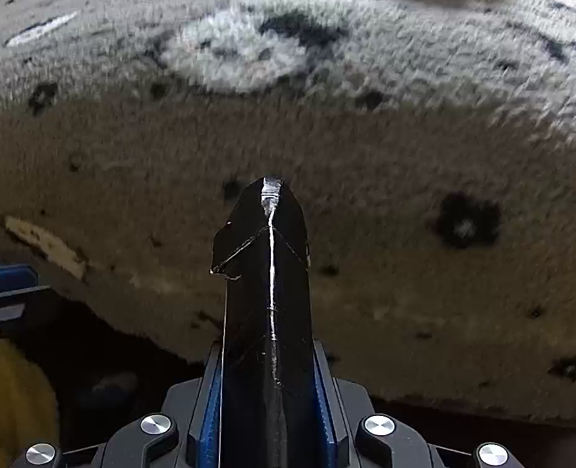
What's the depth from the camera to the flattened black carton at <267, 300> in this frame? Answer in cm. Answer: 9.7
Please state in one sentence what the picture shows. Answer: The picture shows a creased, shiny black object between the jaws of a gripper, in front of a rough, speckled grey-brown surface.
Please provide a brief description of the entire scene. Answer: A glossy black object with creases and a pale, worn edge stands upright between the dark jaws of a gripper at the bottom of the view. Behind it is a rough, mottled grey-brown surface with dark spots and paler patches towards the top. Part of a yellow item and part of a blue item are visible at the lower left.
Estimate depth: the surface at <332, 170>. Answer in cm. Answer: 14.9
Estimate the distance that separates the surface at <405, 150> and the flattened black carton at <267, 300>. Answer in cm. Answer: 8.3
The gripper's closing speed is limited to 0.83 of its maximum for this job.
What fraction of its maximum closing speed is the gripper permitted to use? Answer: The gripper is permitted to use 0.83 of its maximum closing speed.
